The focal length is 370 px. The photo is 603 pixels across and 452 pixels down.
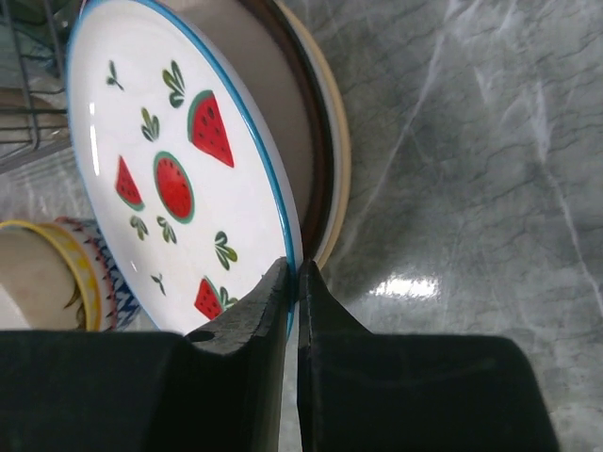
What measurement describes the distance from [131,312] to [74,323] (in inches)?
1.95

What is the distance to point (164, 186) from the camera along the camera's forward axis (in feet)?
0.728

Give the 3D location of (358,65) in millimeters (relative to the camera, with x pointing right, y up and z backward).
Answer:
(26, 82, -191)

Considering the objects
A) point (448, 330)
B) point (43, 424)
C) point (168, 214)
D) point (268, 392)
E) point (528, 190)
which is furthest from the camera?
point (168, 214)

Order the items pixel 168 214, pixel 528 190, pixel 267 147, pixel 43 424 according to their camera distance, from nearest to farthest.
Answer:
pixel 43 424
pixel 267 147
pixel 528 190
pixel 168 214

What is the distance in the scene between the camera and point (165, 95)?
0.187 meters

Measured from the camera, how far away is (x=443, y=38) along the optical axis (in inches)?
6.50

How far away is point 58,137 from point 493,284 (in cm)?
43.1

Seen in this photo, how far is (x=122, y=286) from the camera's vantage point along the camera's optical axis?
11.52 inches

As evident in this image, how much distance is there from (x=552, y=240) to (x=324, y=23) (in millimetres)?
154

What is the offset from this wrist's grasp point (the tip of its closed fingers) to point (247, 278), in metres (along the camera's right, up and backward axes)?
(-0.027, -0.010, -0.046)

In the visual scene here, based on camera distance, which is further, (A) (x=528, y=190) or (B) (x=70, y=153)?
(B) (x=70, y=153)

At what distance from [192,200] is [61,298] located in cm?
13.1

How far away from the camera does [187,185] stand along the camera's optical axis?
20.8cm

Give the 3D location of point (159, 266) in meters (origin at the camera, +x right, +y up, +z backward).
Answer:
(-0.103, -0.029, -0.255)

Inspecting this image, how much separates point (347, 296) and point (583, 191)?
129 mm

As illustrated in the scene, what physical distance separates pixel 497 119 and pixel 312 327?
131mm

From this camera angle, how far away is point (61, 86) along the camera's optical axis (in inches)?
12.70

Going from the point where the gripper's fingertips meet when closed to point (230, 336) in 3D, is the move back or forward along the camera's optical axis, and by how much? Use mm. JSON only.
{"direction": "back", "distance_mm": 75}

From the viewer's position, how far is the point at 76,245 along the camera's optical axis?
0.905 feet

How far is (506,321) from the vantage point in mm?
174

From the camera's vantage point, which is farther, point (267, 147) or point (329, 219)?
point (329, 219)

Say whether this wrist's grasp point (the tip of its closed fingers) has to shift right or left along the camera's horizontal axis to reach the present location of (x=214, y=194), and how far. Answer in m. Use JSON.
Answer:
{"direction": "left", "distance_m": 0.044}

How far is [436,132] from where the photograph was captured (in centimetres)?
17.5

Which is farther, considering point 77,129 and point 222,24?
point 77,129

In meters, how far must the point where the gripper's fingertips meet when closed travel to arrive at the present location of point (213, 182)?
0.074

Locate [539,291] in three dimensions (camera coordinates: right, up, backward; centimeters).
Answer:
(10.3, -3.0, -16.3)
